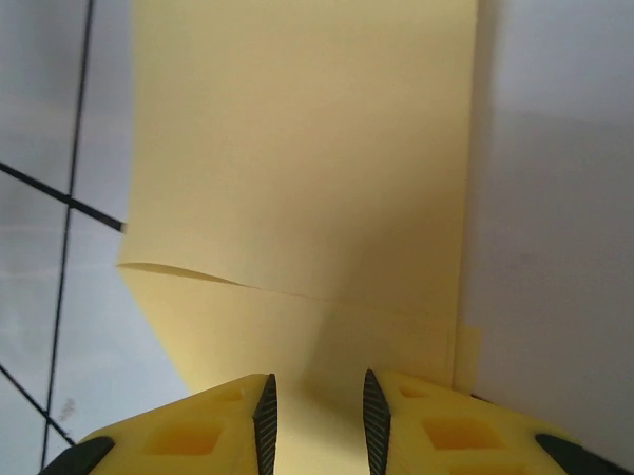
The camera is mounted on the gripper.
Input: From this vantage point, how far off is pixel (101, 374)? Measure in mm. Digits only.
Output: 159
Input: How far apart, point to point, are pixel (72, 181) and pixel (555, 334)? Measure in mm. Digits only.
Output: 170
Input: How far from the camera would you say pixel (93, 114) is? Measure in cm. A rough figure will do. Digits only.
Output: 15
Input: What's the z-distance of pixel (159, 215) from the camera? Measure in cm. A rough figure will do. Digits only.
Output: 14
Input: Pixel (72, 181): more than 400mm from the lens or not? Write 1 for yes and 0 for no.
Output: 0
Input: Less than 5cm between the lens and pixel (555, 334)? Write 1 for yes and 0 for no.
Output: 0
